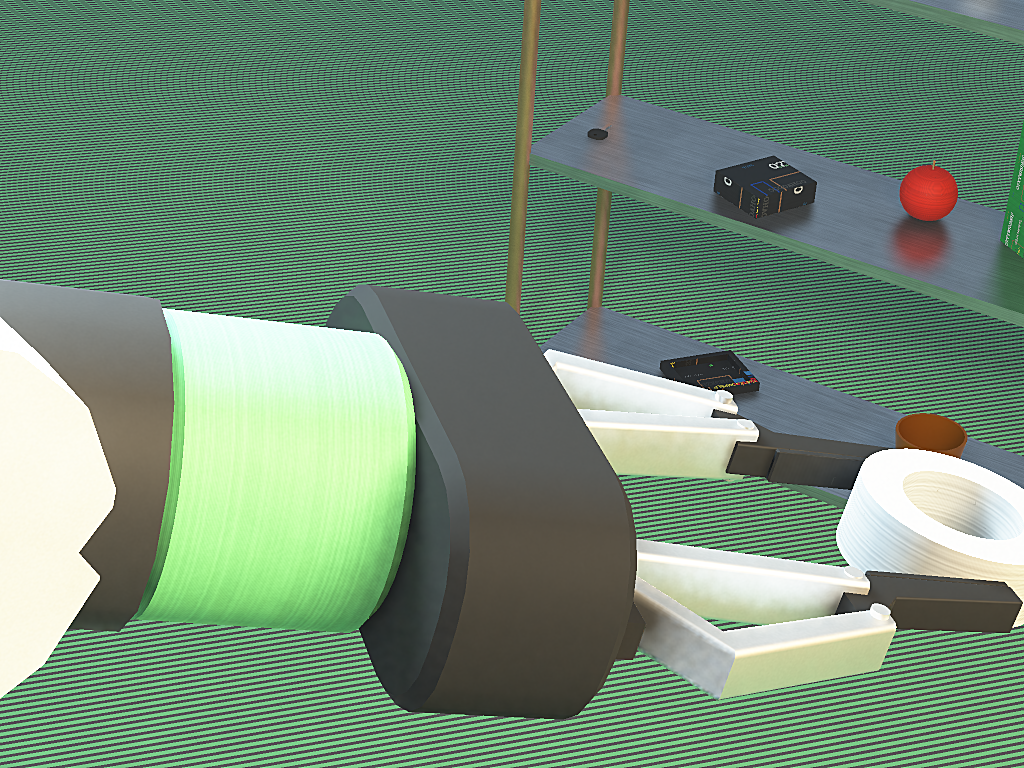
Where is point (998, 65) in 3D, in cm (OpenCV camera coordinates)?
(79.5, -52.1, 357.1)

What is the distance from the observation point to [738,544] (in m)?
2.385

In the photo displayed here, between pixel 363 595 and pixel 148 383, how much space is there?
6.7 cm

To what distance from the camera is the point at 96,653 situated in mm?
2164

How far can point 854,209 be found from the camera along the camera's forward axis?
2406 millimetres

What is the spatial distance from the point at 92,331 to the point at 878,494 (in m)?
0.203

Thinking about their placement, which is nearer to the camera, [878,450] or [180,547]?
[180,547]

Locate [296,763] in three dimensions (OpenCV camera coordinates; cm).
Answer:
(-20.2, 35.5, 204.5)

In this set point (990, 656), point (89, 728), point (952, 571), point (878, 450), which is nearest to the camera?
point (952, 571)

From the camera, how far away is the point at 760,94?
341.6cm

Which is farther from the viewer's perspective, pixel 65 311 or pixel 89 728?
pixel 89 728

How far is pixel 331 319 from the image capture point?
533 millimetres

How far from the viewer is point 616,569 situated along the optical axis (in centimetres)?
45.1

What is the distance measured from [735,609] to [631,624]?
4.2 cm

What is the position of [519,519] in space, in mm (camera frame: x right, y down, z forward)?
(2, 28, 446)

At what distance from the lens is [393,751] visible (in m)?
2.067

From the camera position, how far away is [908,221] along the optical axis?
94.05 inches

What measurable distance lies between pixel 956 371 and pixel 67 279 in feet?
3.714

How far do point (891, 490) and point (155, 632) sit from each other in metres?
1.730

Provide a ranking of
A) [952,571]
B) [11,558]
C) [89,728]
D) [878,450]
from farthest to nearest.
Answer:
1. [89,728]
2. [878,450]
3. [952,571]
4. [11,558]

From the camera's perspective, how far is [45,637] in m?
0.443

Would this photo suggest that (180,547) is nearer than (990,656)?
Yes

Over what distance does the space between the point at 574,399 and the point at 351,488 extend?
123 mm
